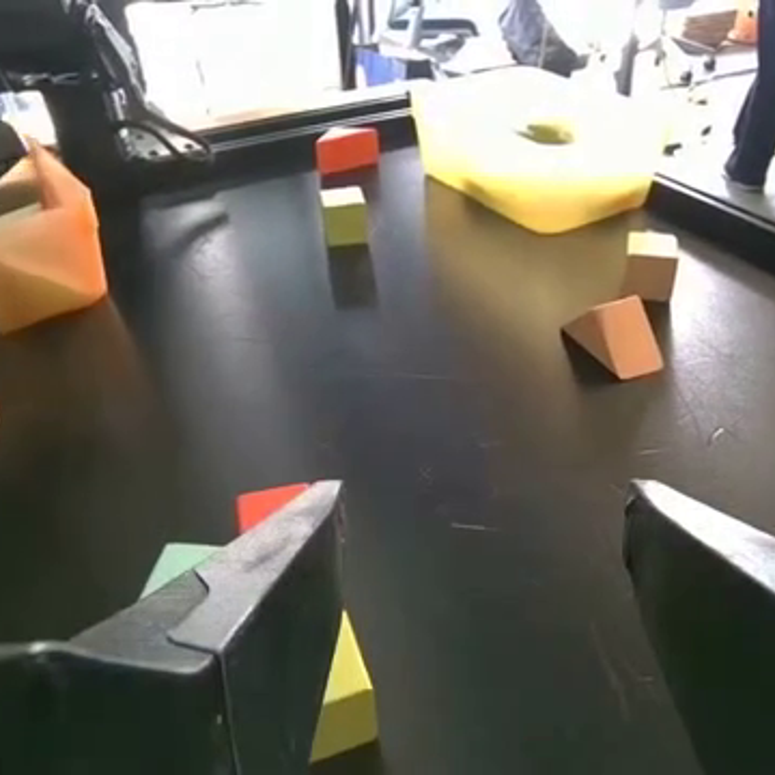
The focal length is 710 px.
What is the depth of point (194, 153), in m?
0.605
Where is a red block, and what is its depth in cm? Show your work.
Location: (345, 147)
Endpoints: (317, 154), (378, 142)
Span in the image = √((378 - 317)² + (154 - 142)²) = 62 px
Actual span ≈ 5.6 cm
Depth = focal length × actual span / span in the image = 710 × 5.6 / 62 = 64.1 cm
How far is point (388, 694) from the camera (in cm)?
23.5
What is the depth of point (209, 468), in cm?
32.3
